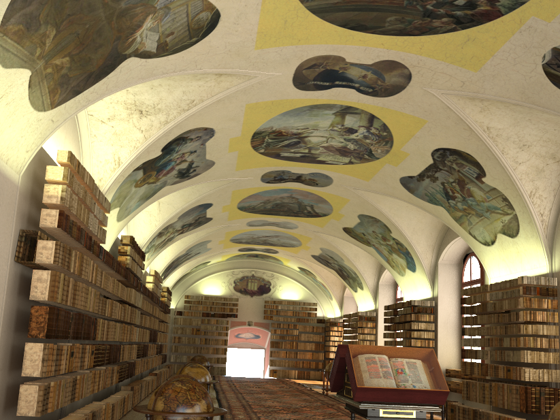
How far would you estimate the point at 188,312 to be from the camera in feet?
122

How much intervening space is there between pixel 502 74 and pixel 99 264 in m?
9.35

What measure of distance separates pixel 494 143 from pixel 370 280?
55.3 ft

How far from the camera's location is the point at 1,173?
8207 millimetres

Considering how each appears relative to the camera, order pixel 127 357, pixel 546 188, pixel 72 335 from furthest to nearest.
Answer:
pixel 127 357 → pixel 546 188 → pixel 72 335

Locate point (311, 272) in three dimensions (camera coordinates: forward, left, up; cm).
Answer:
(3746, -200, -391)

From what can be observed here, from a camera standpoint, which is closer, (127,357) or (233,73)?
(233,73)

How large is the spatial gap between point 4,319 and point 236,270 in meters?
30.3

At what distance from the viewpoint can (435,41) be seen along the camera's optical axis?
11.0m

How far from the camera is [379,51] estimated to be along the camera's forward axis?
11605 millimetres

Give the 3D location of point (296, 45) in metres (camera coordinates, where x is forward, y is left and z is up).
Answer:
(11.29, -0.30, 3.03)

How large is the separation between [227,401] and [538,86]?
1369 centimetres

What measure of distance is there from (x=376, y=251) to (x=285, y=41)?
15.7 m

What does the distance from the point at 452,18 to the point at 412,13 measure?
26.2 inches

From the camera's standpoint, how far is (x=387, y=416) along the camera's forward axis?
7.96 metres

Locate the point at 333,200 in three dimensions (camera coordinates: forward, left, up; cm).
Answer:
(2232, -196, 34)

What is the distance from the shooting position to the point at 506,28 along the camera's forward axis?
10.1 metres

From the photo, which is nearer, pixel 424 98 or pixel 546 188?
pixel 424 98

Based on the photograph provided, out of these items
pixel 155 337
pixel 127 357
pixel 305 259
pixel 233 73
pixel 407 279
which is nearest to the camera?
pixel 233 73

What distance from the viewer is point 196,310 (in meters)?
37.4

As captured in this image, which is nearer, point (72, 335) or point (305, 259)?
point (72, 335)

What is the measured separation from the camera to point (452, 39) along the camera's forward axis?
35.6 ft

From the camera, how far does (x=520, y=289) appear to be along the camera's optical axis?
46.4ft
